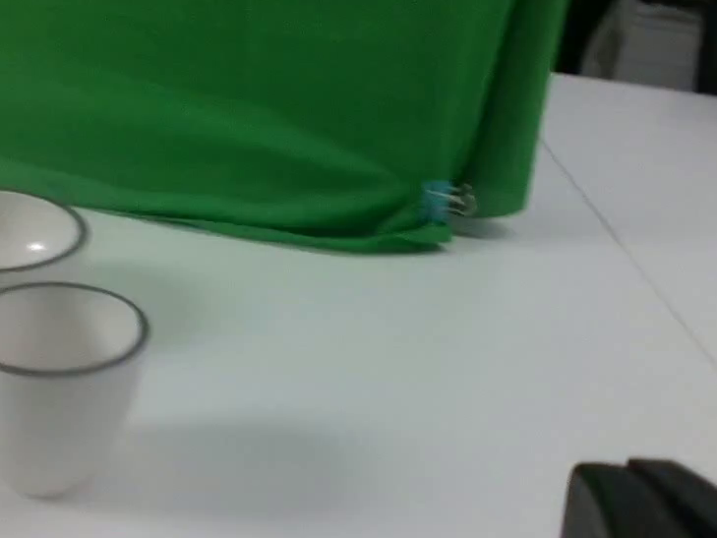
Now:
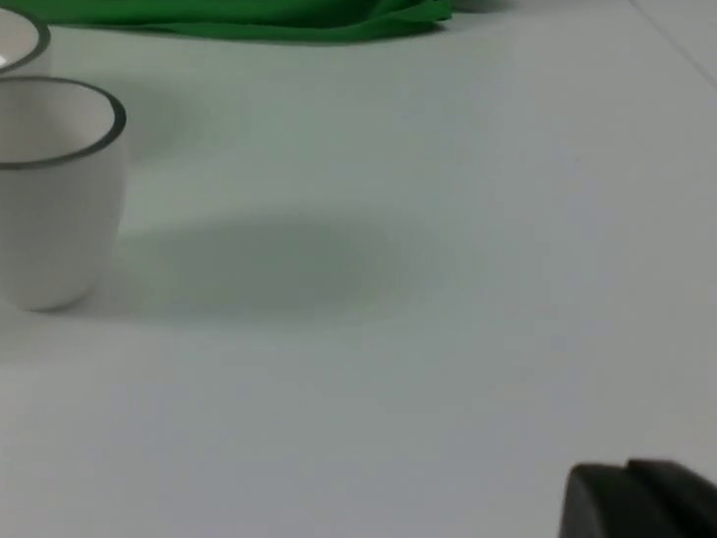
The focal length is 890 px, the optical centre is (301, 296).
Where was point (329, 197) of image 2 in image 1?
[323, 409]
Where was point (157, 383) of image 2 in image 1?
out of view
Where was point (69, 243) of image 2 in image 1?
[76, 442]
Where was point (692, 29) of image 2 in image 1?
[675, 277]
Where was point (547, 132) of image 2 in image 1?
[532, 365]
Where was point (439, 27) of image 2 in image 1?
[440, 248]
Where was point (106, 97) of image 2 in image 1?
[134, 310]
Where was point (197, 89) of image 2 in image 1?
[211, 286]
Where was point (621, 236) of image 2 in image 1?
hidden
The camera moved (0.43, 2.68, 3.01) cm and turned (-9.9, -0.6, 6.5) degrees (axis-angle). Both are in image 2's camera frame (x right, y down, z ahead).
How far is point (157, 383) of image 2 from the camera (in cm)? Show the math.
In image 1: out of view, so can't triangulate
Depth ≈ 34.0 cm
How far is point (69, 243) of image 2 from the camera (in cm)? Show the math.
In image 1: (76, 442)
Lens distortion: small
With the camera's turn undone = (76, 442) rotated by (9.9, 0.6, -6.5) degrees = (98, 311)
Disparity in y = 311 - 243 = 68 px
Pixels from centre = 311 - 296 = 15 px
Depth = (focal length × move down - pixels from centre × move ahead) / disparity = (890 × 2.68 - 15 × 3.01) / 68 = (2385.2 - 45.15) / 68 = 2340.05 / 68 = 34.4 cm
